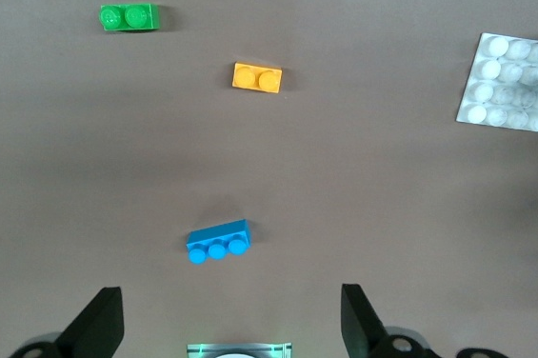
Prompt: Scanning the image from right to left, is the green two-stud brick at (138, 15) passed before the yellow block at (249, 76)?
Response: No.

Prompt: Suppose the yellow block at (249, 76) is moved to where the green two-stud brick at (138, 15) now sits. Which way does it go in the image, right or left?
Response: Left.

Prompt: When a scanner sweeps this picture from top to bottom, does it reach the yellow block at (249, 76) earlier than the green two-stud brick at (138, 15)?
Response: No.

